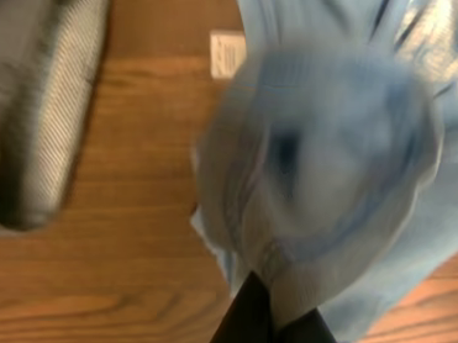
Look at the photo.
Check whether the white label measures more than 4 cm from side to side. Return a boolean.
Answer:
false
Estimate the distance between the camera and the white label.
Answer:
approximately 24.5 cm
